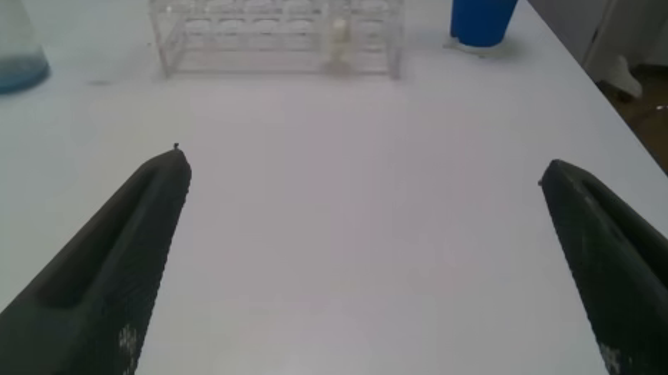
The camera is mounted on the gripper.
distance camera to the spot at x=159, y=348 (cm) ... 25.8
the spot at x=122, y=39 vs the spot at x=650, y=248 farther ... spot at x=122, y=39
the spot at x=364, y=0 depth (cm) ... 47.1
